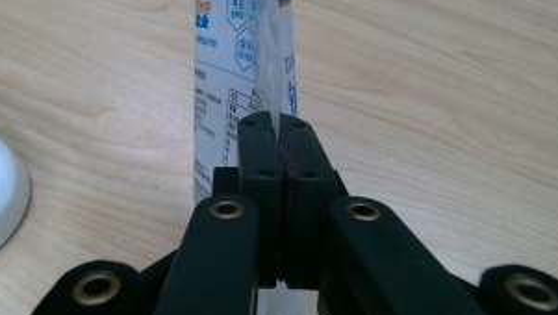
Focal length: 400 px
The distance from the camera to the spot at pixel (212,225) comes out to 7 centimeters.
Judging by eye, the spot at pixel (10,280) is 20 centimeters from the camera.
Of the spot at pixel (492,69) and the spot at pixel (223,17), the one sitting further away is the spot at pixel (492,69).
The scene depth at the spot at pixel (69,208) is 22 centimeters.
